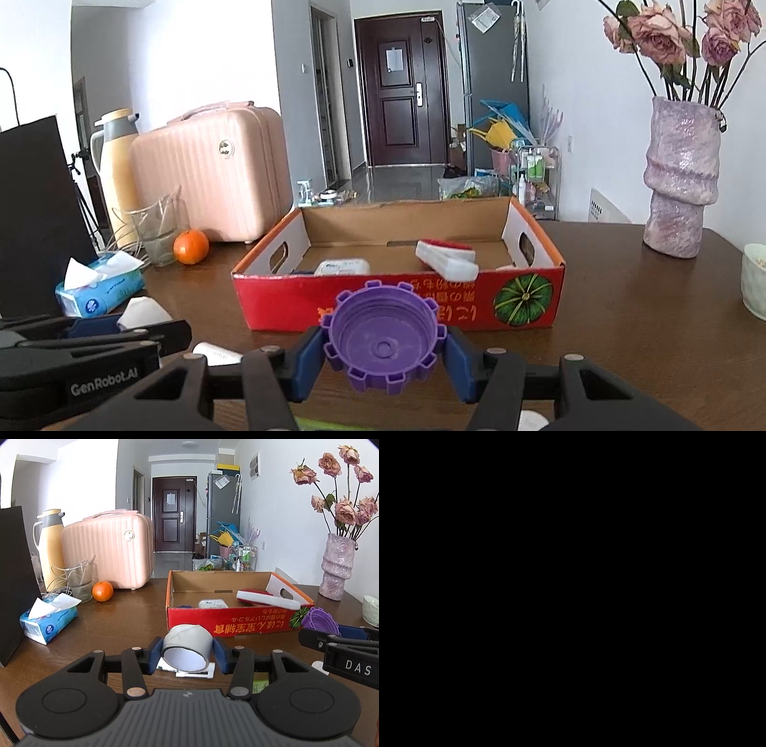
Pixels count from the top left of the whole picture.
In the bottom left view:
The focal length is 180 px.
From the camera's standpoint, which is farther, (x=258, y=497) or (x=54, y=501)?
(x=54, y=501)

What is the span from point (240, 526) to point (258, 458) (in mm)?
1260

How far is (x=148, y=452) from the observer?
315.4 centimetres

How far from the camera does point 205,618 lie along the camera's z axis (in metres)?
0.32

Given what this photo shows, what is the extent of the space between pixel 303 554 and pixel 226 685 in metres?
1.18

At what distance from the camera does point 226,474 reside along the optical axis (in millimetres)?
2490

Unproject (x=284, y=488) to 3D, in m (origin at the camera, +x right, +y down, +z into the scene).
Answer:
(0.836, -0.949, 1.163)

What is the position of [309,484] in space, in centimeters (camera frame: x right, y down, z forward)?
(81.7, -76.1, 80.5)

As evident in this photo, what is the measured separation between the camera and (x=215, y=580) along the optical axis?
1.738 ft

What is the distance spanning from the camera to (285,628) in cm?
34.8

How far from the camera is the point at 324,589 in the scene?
0.53 m

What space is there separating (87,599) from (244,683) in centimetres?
52.4

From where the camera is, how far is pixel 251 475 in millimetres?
1919

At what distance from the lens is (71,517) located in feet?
7.64

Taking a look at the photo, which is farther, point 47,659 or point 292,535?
point 292,535

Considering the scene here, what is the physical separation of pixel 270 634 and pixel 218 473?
9.976 ft

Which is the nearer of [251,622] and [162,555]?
[251,622]
